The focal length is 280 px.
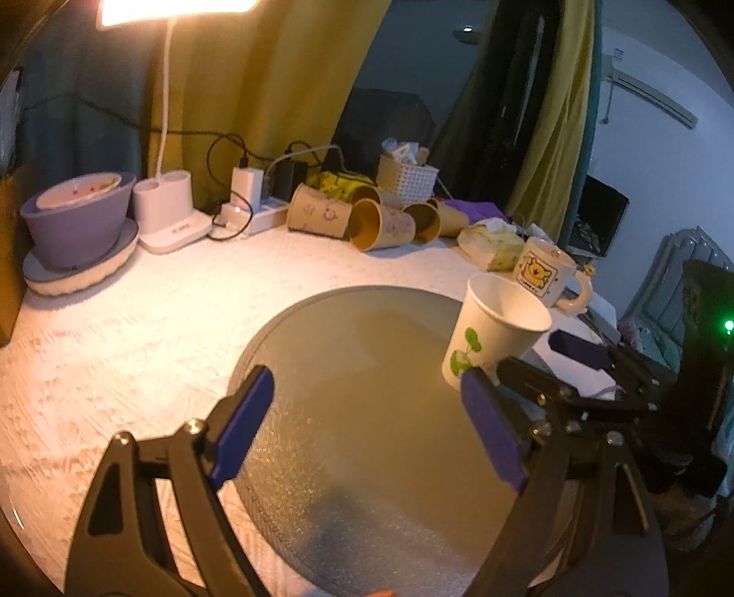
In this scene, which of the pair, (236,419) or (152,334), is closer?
(236,419)

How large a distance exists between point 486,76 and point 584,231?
1075mm

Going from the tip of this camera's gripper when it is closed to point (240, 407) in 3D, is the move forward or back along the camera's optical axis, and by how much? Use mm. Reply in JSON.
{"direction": "back", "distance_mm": 47}

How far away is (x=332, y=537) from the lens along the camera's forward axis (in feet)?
0.348

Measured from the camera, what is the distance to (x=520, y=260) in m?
0.405

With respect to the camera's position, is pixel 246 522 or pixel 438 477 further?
pixel 438 477

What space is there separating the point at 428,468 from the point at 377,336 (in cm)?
12.5

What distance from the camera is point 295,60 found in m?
0.296

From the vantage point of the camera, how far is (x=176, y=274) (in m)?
0.251

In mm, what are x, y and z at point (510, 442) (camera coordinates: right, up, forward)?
(45, -45, 70)

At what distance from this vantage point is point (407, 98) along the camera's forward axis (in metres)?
0.724

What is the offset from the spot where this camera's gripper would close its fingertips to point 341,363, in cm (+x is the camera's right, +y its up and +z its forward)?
(-1.8, -1.7, 8.4)

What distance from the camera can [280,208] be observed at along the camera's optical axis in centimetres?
39.2

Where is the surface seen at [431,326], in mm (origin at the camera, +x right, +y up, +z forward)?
(68, -30, 280)

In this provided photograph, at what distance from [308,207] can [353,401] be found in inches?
10.85

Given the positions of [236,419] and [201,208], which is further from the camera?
[201,208]

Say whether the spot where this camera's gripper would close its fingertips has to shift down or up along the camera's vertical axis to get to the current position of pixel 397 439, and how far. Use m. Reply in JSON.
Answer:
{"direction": "down", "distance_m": 0.059}

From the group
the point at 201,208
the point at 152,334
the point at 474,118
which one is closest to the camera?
the point at 152,334

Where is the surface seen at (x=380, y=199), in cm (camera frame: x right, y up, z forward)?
(2.6, 16.0, 44.2)

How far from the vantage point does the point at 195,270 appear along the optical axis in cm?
26.5

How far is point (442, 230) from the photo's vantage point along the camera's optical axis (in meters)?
0.490

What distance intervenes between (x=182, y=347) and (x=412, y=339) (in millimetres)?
200

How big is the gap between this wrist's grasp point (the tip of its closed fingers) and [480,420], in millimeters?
59

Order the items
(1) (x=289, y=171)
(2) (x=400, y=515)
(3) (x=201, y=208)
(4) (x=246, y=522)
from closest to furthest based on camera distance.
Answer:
(4) (x=246, y=522) → (2) (x=400, y=515) → (3) (x=201, y=208) → (1) (x=289, y=171)

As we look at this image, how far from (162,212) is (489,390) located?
387mm

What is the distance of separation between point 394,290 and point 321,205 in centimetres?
15.9

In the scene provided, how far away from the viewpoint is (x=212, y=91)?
269 millimetres
